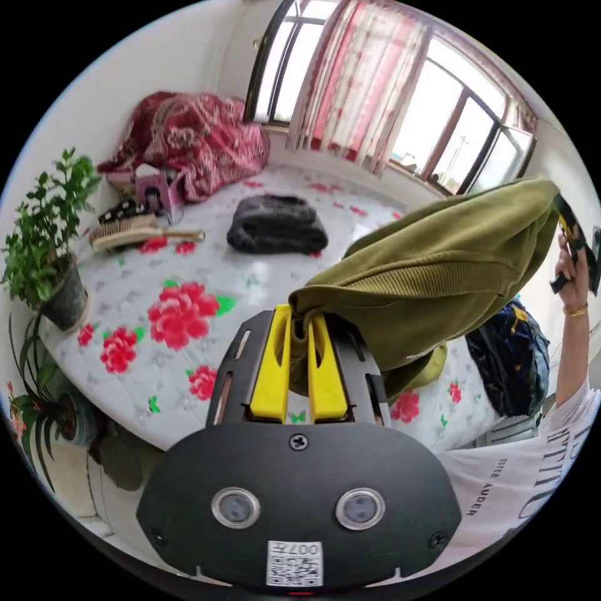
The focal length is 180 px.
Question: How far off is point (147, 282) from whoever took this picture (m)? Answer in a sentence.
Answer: I'd say 0.400 m.

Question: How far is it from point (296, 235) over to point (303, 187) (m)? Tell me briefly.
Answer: Estimated: 0.779 m.

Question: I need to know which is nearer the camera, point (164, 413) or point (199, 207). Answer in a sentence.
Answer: Point (164, 413) is nearer the lens.

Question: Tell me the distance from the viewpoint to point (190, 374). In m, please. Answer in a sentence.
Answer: Point (190, 374) sits about 0.309 m away.

